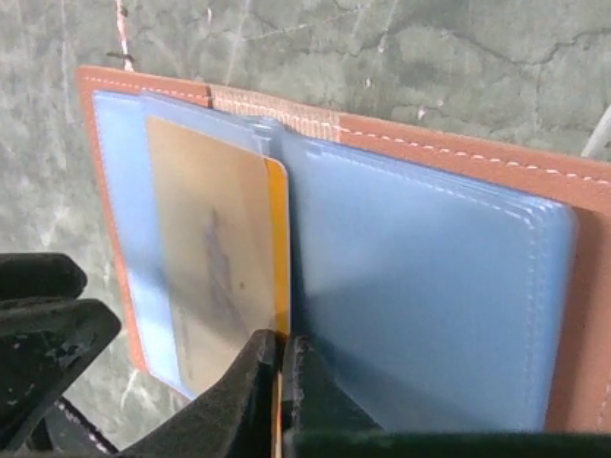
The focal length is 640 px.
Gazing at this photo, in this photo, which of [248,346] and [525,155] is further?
[248,346]

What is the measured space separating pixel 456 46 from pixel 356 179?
31 mm

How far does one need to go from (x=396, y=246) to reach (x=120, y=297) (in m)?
0.136

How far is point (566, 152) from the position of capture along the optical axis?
96 mm

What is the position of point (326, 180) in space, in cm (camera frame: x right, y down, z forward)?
(0.4, -0.9, 12.8)

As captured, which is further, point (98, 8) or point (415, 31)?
point (98, 8)

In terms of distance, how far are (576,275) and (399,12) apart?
5.3cm

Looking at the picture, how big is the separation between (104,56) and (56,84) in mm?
38

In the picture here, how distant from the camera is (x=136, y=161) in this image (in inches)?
7.05

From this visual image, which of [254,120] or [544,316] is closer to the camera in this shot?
[544,316]

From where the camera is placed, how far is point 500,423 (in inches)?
4.40

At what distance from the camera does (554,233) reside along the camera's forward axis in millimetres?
96

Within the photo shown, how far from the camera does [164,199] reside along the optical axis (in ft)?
0.573

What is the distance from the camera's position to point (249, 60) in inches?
5.55

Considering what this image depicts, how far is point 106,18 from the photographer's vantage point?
0.586 ft

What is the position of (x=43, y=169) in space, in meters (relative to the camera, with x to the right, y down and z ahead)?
(-0.100, -0.023, 0.244)

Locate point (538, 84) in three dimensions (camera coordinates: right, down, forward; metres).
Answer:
(0.035, -0.022, 0.096)

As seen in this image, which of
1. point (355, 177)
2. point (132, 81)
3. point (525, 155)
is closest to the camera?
point (525, 155)

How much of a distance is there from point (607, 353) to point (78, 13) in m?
0.168

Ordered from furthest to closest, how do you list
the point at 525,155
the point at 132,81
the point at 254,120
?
the point at 132,81
the point at 254,120
the point at 525,155

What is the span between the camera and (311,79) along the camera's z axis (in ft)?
0.424

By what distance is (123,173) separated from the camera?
186 millimetres

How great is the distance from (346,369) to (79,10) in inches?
5.09
